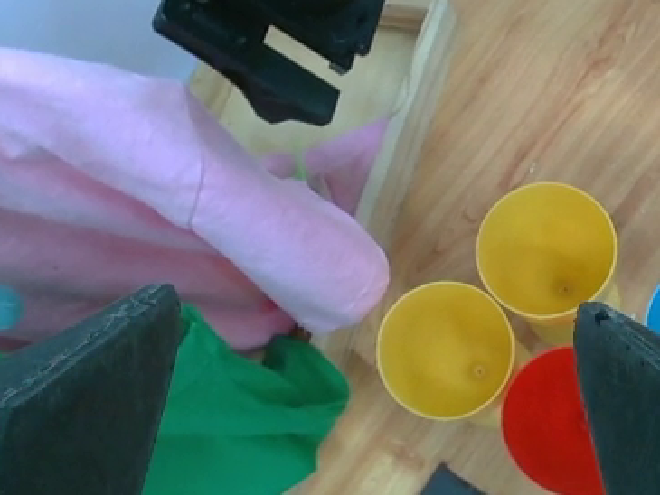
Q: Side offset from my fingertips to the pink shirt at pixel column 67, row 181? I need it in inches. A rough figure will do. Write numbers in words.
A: Left five inches
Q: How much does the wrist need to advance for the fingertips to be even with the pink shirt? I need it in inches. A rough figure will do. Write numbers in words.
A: Five inches
